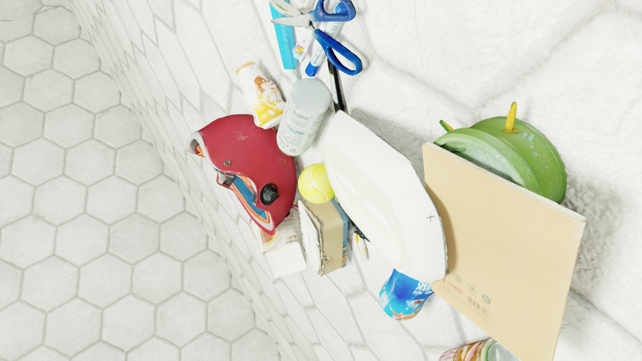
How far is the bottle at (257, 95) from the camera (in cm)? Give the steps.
Endpoints: (245, 63), (276, 125)
True size ≈ 11.6 cm
Apparent size = √((276 - 245)² + (125 - 63)²) = 69 px
Focal length ≈ 460 px
Depth = focal length · true size / apparent size = 460 · 11.6 / 69 = 77.3 cm
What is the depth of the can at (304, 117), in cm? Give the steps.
Endpoints: (317, 80), (284, 153)
True size ≈ 12.0 cm
Apparent size = √((317 - 284)² + (153 - 80)²) = 80 px
Depth = focal length · true size / apparent size = 460 · 12.0 / 80 = 69.0 cm
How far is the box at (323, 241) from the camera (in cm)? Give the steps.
Endpoints: (313, 203), (322, 276)
True size ≈ 13.2 cm
Apparent size = √((322 - 313)² + (276 - 203)²) = 74 px
Depth = focal length · true size / apparent size = 460 · 13.2 / 74 = 82.1 cm
